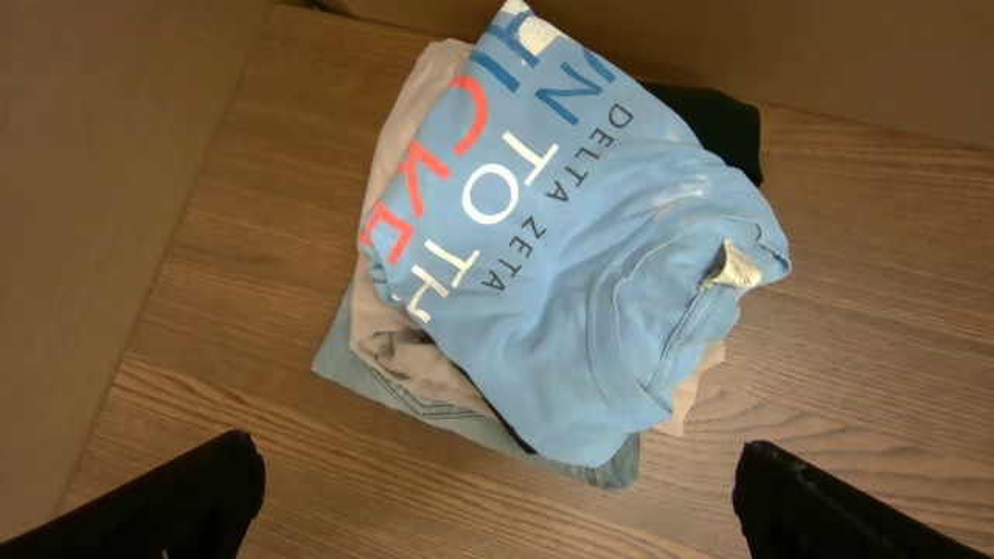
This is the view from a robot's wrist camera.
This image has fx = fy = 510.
Find: distance between gripper tips and the white tag. Use centimetres.

23.9 cm

Measured only along the gripper's pointing direction, how far away from the fingertips is the blue T-shirt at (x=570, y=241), in centimetres?

22.4 cm

Is the gripper to the left of the blue T-shirt in the image?

yes

